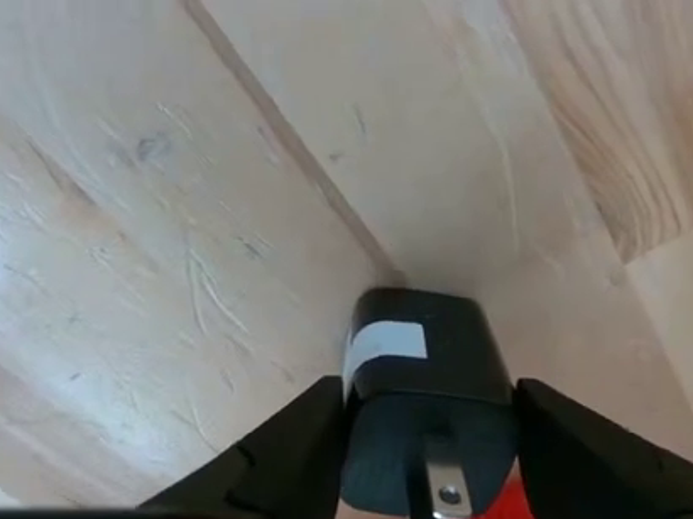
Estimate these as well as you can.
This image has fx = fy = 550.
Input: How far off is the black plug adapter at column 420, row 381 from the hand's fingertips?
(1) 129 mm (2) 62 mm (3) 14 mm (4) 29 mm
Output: 3
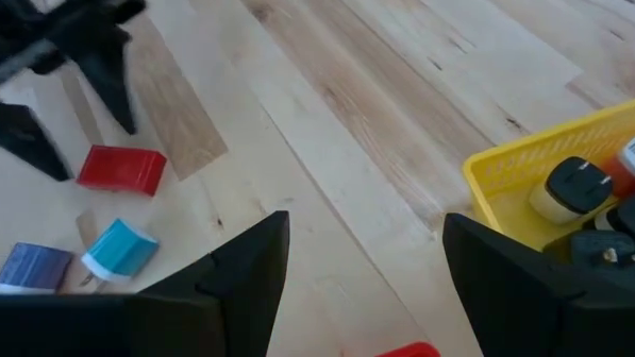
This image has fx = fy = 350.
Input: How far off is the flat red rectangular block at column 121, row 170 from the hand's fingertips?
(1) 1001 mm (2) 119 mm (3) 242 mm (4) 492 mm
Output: 3
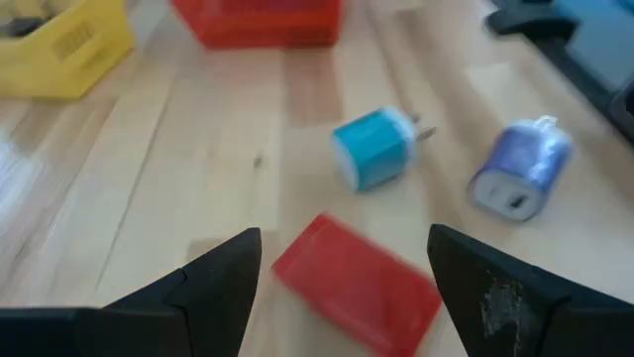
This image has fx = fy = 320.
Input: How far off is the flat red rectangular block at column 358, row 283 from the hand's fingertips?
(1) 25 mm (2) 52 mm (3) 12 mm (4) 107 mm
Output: 1
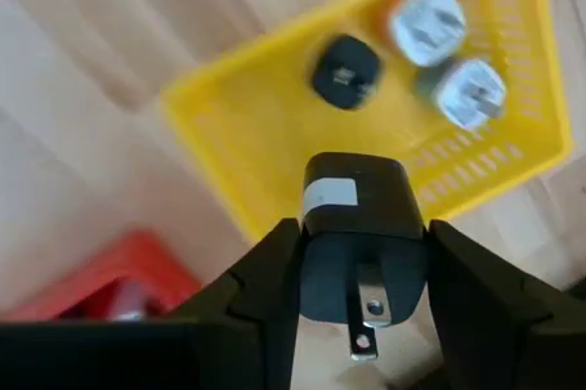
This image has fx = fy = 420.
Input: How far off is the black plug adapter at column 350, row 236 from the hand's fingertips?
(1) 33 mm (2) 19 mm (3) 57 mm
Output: 2
